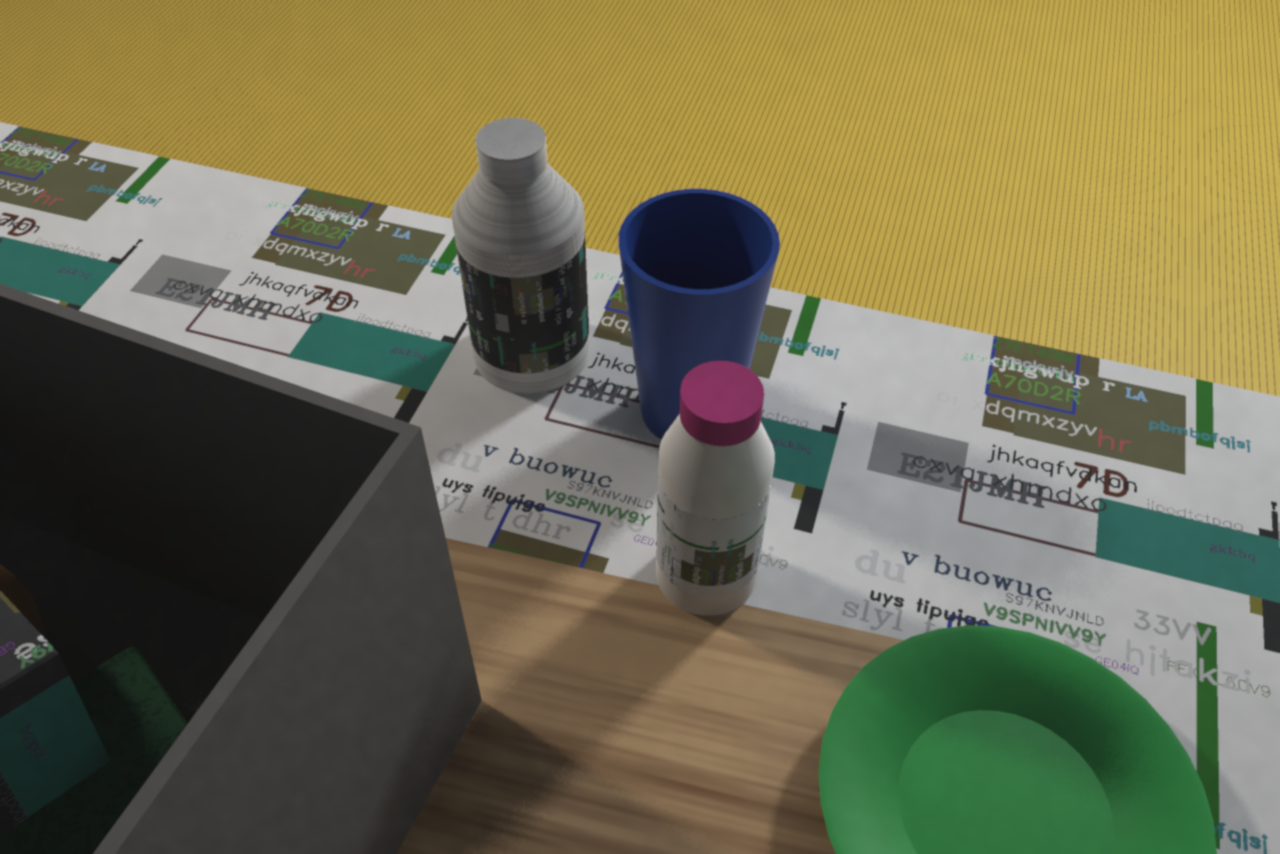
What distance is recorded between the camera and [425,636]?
0.376 metres

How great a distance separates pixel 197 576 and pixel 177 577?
16mm

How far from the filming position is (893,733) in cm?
43.7

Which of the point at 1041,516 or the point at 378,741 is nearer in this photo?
the point at 378,741

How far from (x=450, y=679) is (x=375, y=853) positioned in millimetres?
64

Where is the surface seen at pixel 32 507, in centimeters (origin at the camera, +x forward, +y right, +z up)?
(48.8, -26.3, -3.5)

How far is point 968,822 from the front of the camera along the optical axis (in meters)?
0.419

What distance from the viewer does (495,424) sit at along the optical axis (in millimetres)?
551

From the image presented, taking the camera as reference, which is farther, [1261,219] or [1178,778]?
[1261,219]

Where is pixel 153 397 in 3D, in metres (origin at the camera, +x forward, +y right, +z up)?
(0.368, -0.159, 0.010)

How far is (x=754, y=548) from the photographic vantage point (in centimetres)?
45.5

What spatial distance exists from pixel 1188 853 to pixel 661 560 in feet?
0.724

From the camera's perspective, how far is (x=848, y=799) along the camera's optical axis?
41.4cm

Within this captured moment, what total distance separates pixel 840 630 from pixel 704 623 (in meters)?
0.057

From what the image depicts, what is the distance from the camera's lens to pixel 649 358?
19.64 inches

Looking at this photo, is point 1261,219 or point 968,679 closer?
point 968,679

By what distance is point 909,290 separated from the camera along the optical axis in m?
1.496

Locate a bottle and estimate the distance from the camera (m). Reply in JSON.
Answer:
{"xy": [522, 263], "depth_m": 0.498}
